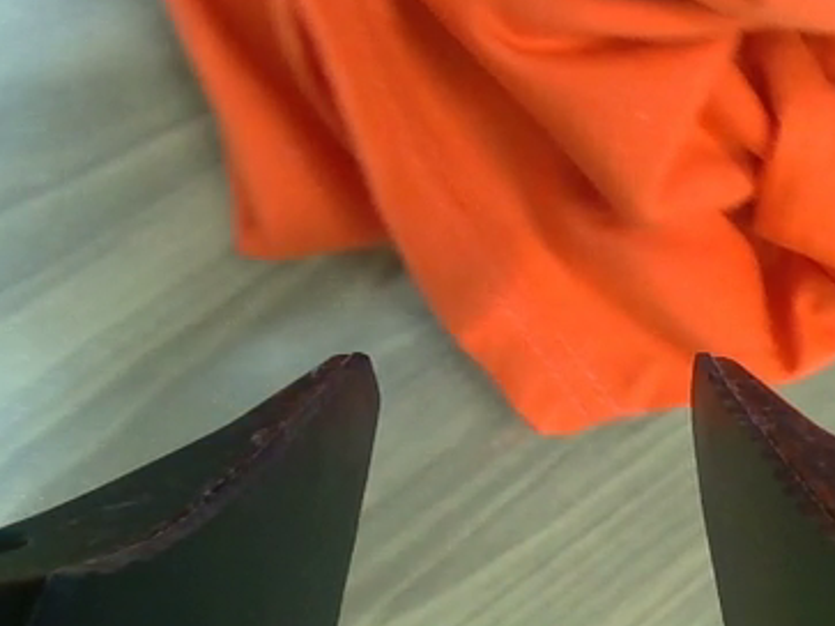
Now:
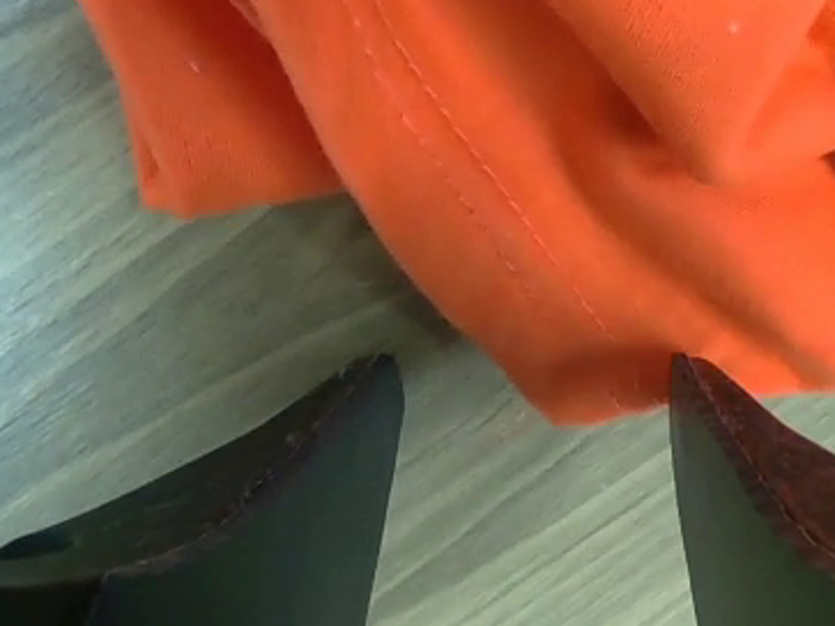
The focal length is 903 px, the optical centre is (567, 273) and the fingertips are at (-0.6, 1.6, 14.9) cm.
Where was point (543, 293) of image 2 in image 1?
[523, 319]
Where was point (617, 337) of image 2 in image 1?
[582, 357]
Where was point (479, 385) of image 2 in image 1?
[480, 400]
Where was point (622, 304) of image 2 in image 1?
[584, 330]
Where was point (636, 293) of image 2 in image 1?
[593, 320]
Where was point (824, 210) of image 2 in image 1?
[728, 252]
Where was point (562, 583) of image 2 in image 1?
[549, 589]
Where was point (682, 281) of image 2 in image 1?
[627, 309]
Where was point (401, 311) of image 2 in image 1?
[422, 339]
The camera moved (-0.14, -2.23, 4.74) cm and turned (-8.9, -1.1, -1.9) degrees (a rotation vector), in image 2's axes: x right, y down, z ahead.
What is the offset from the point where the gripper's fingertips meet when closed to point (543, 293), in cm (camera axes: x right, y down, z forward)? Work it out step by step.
Same point in image 1: (523, 319)
Lens distortion: small
With the camera's turn undone = (523, 319) rotated by (8.9, 1.1, 1.9) degrees = (541, 177)
Shift in y = 177 - 293 = -116 px
Pixels from centre = 177 - 273 = -96 px
Depth = (focal length · move down - pixels from centre · move ahead) / shift = (903 · (-2.23) - (-96) · 4.74) / (-116) = (-2013.69 - (-455.04)) / (-116) = -1558.65 / (-116) = 13.4 cm
Right of the camera = (x - centre x) · depth / focal length = (543 - 567) · 13.4 / 903 = -0.4 cm
Down from the camera = (y - centre y) · depth / focal length = (293 - 273) · 13.4 / 903 = 0.3 cm
Offset = (right, down, depth) - fingertips = (-0.4, 0.3, 13.4) - (-0.6, 1.6, 14.9) = (0.2, -1.3, -1.5) cm
Would closing now pinch that exact spot? no
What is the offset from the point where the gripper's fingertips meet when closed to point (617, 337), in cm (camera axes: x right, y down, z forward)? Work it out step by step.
Same point in image 1: (582, 357)
Lens distortion: small
With the camera's turn undone = (582, 357) rotated by (8.9, 1.1, 1.9) degrees = (599, 217)
Shift in y = 217 - 337 = -120 px
Pixels from centre = 217 - 273 = -56 px
Depth = (focal length · move down - pixels from centre · move ahead) / shift = (903 · (-2.23) - (-56) · 4.74) / (-120) = (-2013.69 - (-265.44)) / (-120) = -1748.25 / (-120) = 14.6 cm
Right of the camera = (x - centre x) · depth / focal length = (617 - 567) · 14.6 / 903 = 0.8 cm
Down from the camera = (y - centre y) · depth / focal length = (337 - 273) · 14.6 / 903 = 1.0 cm
Offset = (right, down, depth) - fingertips = (0.8, 1.0, 14.6) - (-0.6, 1.6, 14.9) = (1.4, -0.6, -0.3) cm
Would closing now pinch that exact spot? yes
